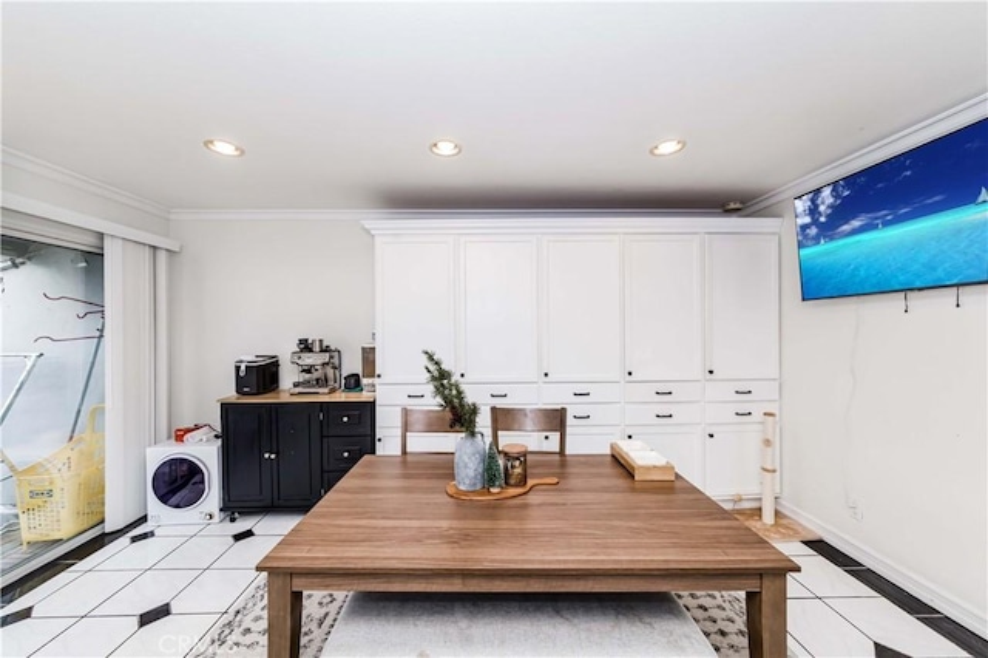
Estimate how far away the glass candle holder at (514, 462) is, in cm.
168.7
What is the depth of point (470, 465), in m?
1.647
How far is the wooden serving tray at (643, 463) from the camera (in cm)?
171.6
